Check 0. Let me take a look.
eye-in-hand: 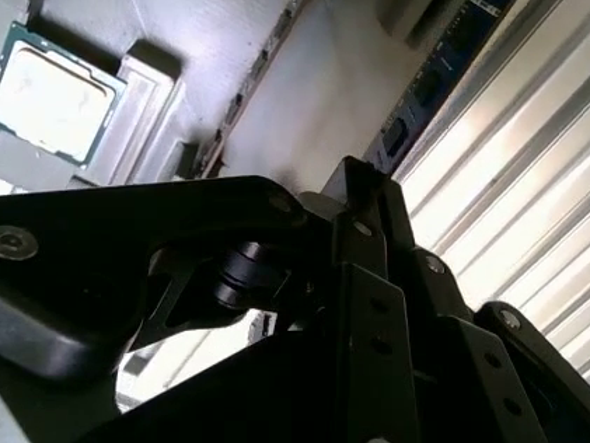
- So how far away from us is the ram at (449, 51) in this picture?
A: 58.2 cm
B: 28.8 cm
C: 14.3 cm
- C: 14.3 cm
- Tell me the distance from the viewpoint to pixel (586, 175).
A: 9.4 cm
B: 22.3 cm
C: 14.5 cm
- B: 22.3 cm
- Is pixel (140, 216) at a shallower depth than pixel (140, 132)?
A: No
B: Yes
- B: Yes
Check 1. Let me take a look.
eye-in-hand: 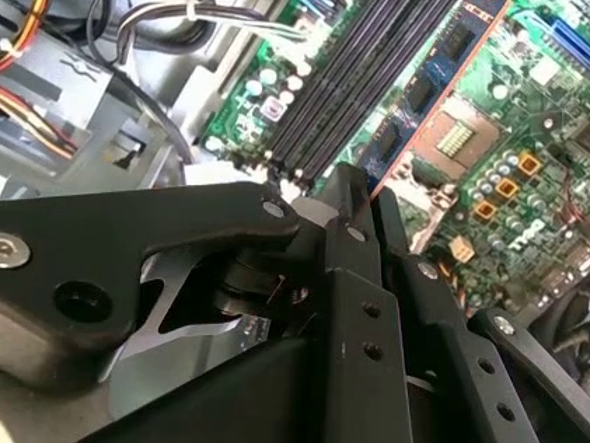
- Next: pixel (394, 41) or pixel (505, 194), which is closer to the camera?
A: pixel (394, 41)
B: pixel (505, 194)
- A: pixel (394, 41)
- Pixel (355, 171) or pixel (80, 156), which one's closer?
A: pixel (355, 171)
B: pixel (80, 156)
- A: pixel (355, 171)
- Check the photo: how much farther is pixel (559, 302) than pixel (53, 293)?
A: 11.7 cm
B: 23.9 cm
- B: 23.9 cm
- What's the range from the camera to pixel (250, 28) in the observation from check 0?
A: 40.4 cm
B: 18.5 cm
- B: 18.5 cm
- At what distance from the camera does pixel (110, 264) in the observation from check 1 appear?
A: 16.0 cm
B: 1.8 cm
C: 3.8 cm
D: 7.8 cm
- D: 7.8 cm
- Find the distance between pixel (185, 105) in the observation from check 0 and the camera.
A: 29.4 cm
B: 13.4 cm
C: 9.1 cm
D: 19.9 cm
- D: 19.9 cm
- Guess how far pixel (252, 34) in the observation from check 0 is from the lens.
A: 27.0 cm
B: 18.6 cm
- B: 18.6 cm
